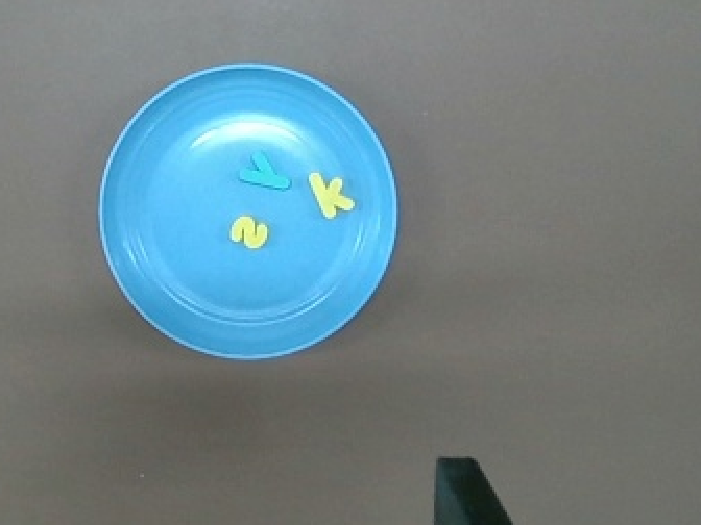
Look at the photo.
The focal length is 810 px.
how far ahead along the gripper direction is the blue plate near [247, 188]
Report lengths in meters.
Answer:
0.390
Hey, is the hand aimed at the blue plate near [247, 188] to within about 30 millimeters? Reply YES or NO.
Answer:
YES
